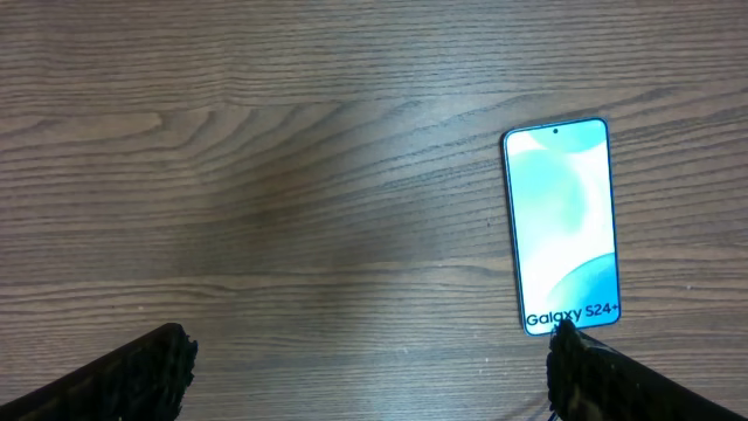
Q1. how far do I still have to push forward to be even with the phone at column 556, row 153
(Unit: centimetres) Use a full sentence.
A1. Measured along the approach axis, the fingertips are short of the phone at column 556, row 153 by 19.2cm.

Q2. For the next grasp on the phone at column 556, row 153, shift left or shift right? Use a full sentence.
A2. To grasp the phone at column 556, row 153, the jaws have to slide right.

